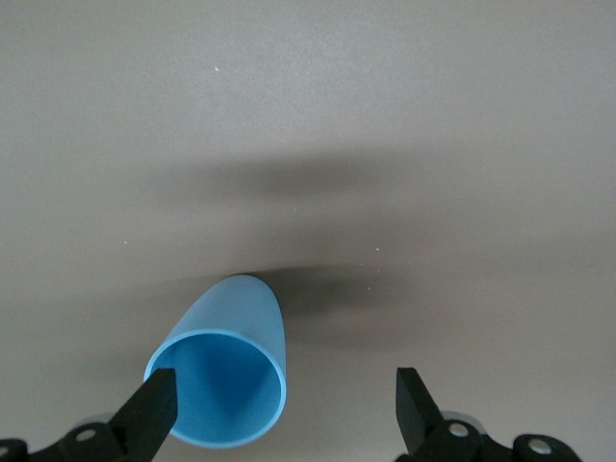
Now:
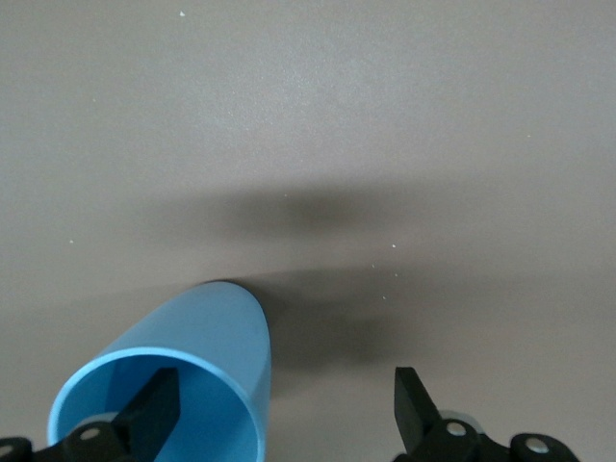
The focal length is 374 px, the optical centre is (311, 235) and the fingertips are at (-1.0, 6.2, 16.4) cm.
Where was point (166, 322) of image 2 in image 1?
[210, 310]
